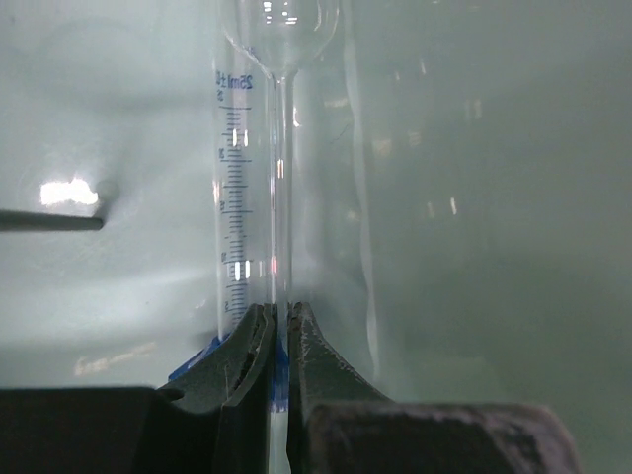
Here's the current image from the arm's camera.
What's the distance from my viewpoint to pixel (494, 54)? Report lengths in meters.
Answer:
0.193 meters
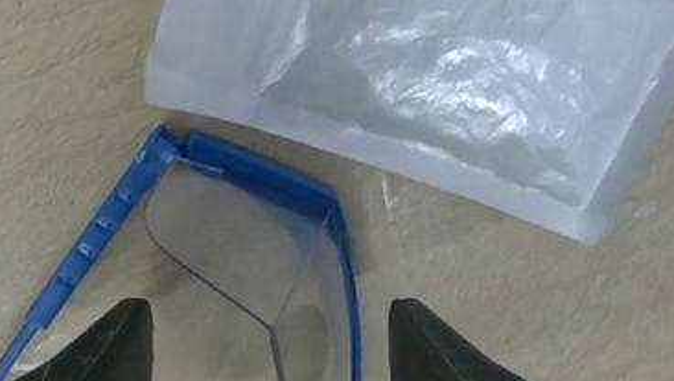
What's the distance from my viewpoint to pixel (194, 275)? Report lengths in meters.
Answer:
0.155 meters
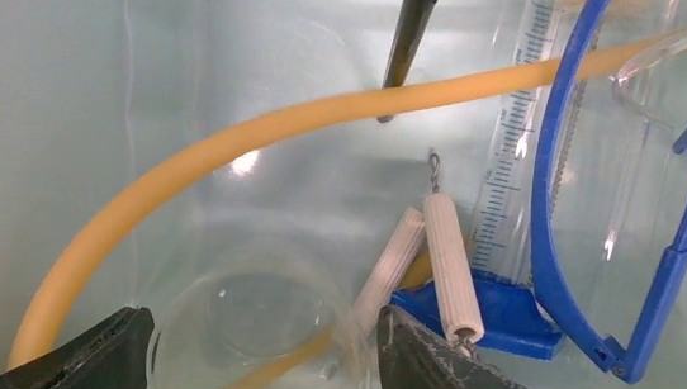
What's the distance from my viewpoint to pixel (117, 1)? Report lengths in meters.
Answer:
0.158 meters
